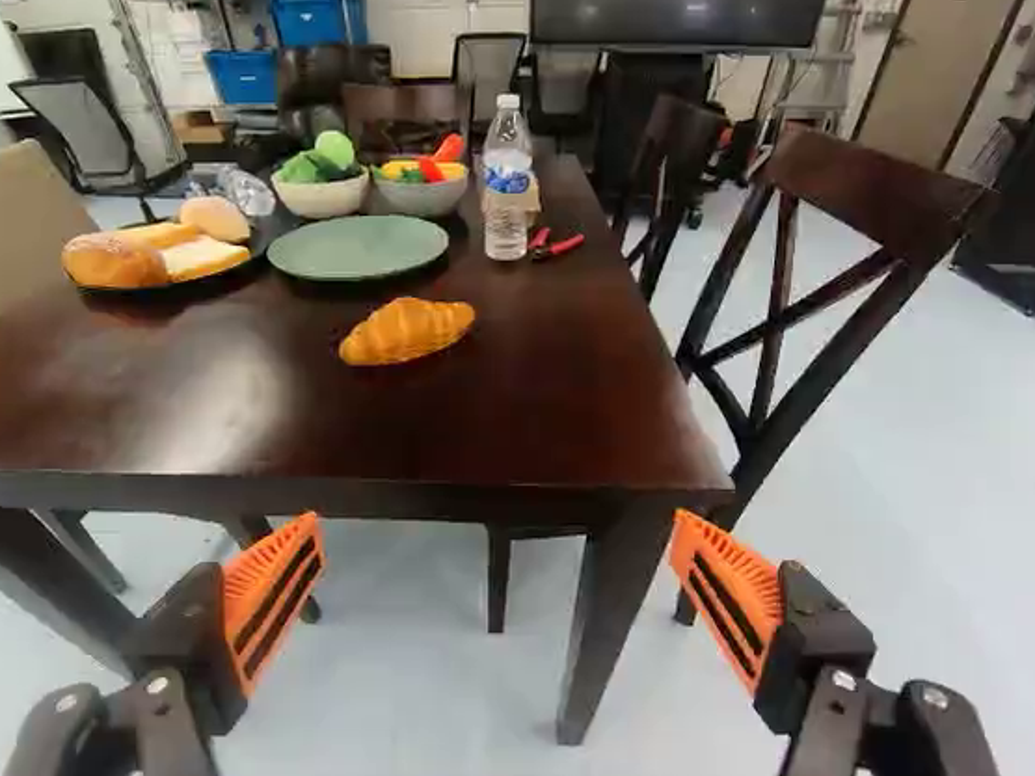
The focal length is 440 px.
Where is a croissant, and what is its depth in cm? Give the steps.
Location: (410, 328)
Edge pixels: (340, 350), (469, 307)
Size in pixels = √((469 - 340)² + (350 - 307)²) = 136 px
True size ≈ 13.6 cm
Depth = focal length × true size / size in pixels = 440 × 13.6 / 136 = 44.0 cm
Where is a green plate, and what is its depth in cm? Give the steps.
Location: (360, 248)
Edge pixels: (268, 248), (445, 248)
Size in pixels = 445 - 268 = 177 px
True size ≈ 24.8 cm
Depth = focal length × true size / size in pixels = 440 × 24.8 / 177 = 61.6 cm
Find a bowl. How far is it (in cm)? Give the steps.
Location: (322, 198)
Edge pixels: (280, 198), (366, 194)
Size in pixels = √((366 - 280)² + (198 - 194)²) = 86 px
True size ≈ 13.7 cm
Depth = focal length × true size / size in pixels = 440 × 13.7 / 86 = 70.1 cm
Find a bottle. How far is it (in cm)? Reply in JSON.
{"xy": [509, 146], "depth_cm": 54.2}
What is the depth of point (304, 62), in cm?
248.8
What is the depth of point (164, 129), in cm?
349.5
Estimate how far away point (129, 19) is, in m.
3.12
